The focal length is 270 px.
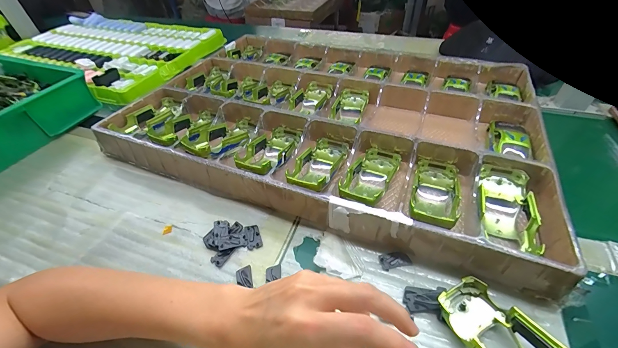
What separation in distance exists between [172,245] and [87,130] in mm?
380

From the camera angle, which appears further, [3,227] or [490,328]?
[3,227]

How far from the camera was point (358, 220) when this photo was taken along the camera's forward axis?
1.001ft

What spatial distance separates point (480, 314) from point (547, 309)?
69mm

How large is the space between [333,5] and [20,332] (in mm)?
2034

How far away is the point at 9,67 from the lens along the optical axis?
579 millimetres

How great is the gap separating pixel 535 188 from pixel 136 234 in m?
0.513

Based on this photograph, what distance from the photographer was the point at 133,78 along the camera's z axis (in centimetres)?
64.6

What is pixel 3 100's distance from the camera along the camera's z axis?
47.6cm

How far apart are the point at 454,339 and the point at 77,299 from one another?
32.8 centimetres

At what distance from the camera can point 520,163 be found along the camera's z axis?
347mm

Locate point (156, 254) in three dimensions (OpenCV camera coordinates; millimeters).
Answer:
(-183, 96, 328)

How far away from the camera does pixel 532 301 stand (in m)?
0.268

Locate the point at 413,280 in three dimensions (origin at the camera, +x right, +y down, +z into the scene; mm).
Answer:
(111, 113, 290)

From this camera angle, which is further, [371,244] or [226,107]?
[226,107]

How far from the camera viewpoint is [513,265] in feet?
0.855

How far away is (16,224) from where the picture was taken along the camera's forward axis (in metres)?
0.375

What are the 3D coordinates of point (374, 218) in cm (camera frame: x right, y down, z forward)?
(7.1, 4.8, 29.5)

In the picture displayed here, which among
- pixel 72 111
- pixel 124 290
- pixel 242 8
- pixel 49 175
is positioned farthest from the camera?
pixel 242 8

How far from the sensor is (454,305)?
26.3cm

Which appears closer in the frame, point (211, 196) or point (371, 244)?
point (371, 244)

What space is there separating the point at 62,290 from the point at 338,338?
236 mm

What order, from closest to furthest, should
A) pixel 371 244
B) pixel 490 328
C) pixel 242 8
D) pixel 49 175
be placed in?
pixel 490 328, pixel 371 244, pixel 49 175, pixel 242 8
